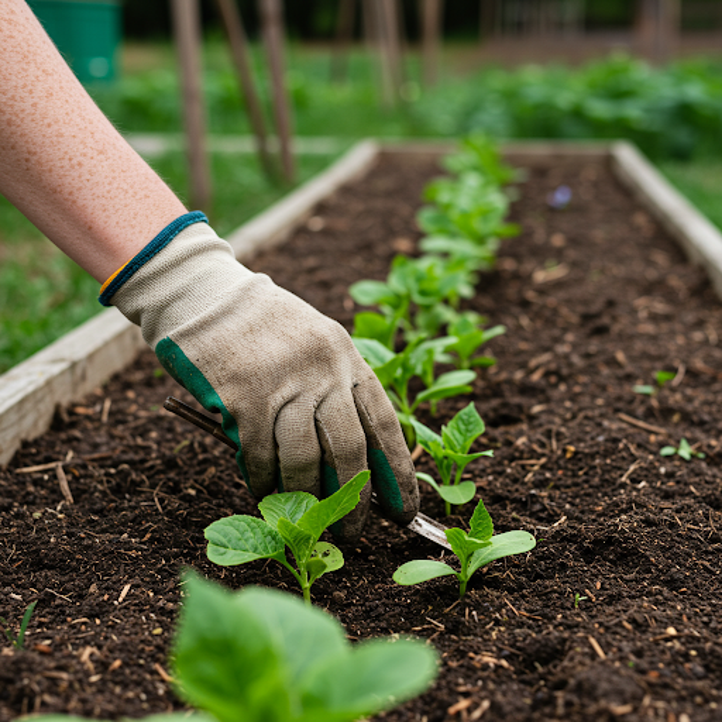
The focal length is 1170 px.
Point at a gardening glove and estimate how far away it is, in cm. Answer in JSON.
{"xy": [267, 372], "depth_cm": 63.6}
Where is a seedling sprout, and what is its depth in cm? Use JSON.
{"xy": [467, 552], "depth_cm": 60.2}
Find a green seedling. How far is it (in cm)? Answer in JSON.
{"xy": [286, 530], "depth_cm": 57.8}
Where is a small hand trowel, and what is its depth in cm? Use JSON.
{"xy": [220, 436], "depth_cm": 65.4}
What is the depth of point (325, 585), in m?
0.63
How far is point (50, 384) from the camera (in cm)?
78.2
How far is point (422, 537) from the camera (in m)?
0.68
